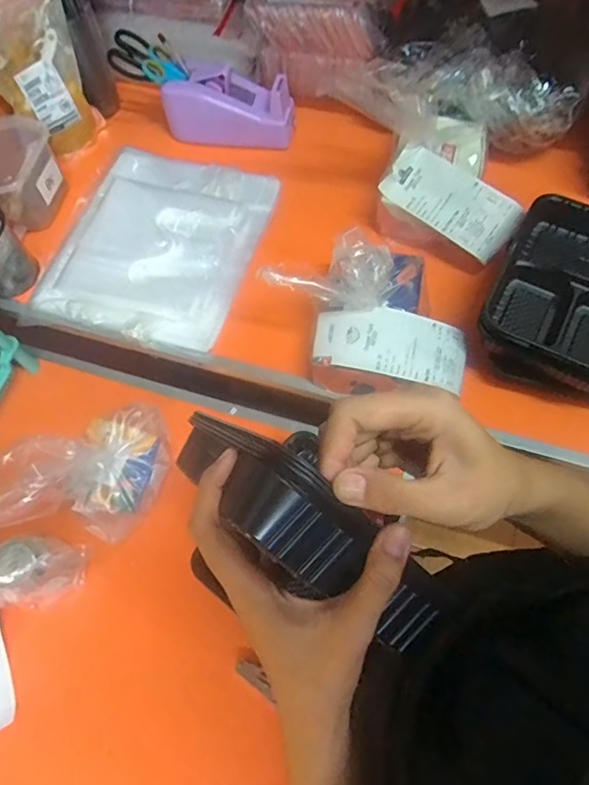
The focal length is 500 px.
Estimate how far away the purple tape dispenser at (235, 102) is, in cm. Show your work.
Edges: (161, 102), (294, 111)
True size ≈ 20.6 cm
Size in pixels = sqrt((294 - 161)^2 + (111 - 102)^2) = 133 px
Distance = focal length * true size / size in pixels = 500 * 20.6 / 133 = 77.4 cm
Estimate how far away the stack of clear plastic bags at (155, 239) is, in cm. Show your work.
Edges: (202, 163), (126, 336)
True size ≈ 27.3 cm
Size in pixels = sqrt((202 - 126)^2 + (336 - 163)^2) = 189 px
Distance = focal length * true size / size in pixels = 500 * 27.3 / 189 = 72.2 cm
